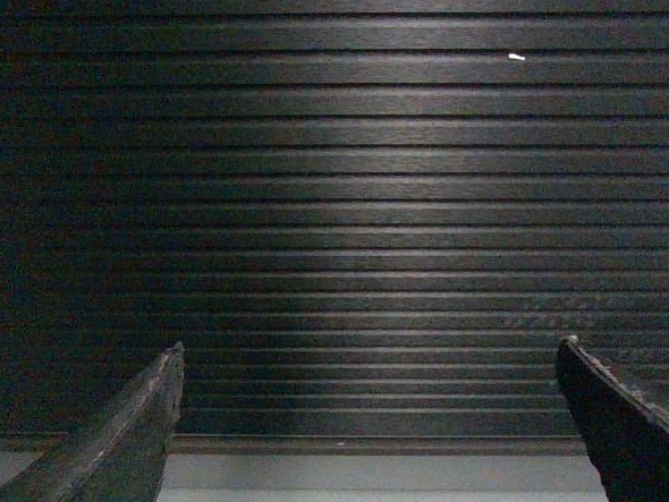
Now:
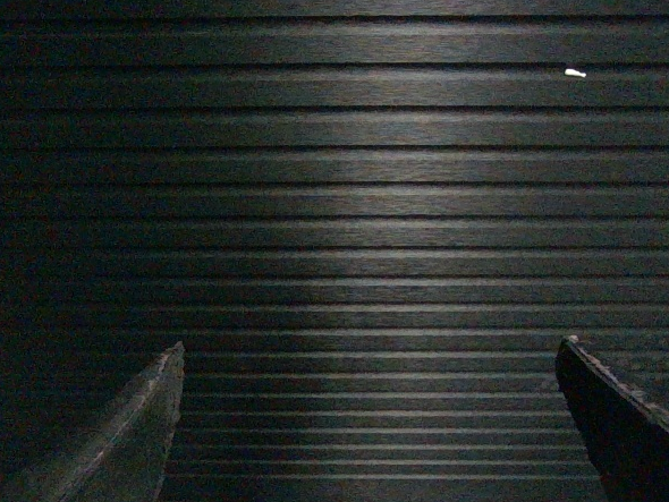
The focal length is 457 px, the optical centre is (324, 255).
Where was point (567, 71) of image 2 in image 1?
[518, 58]
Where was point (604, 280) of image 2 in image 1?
[559, 237]
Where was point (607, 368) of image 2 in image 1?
on the gripper
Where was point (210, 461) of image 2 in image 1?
[220, 410]
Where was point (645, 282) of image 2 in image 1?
[593, 239]
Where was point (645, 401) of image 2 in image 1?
on the gripper
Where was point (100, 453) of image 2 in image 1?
on the gripper
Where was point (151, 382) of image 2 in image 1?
on the gripper
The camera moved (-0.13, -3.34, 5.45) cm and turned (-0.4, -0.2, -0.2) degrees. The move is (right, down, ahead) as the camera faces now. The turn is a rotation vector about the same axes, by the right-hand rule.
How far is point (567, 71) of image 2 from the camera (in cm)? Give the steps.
In image 1: (518, 58)
Lens distortion: small
Without the rotation = (518, 58) rotated by (0.4, 0.2, 0.2) degrees = (521, 55)
Parallax in x = 521 - 567 = -46 px
Pixels from centre = 521 - 324 = 197 px
Depth = (focal length * move right - pixels from centre * move ahead) / parallax = (457 * (-0.13) - 197 * 5.45) / (-46) = (-59.41 - 1073.65) / (-46) = -1133.06 / (-46) = 24.6 cm
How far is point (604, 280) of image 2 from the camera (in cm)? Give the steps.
In image 1: (559, 237)
Lens distortion: small
Without the rotation = (559, 237) rotated by (0.4, 0.2, 0.2) degrees = (561, 235)
Parallax in y = 235 - 280 = -45 px
Pixels from centre = 235 - 255 = -20 px
Depth = (focal length * move down - pixels from centre * move ahead) / parallax = (457 * (-3.34) - (-20) * 5.45) / (-45) = (-1526.38 - (-109)) / (-45) = -1417.38 / (-45) = 31.5 cm
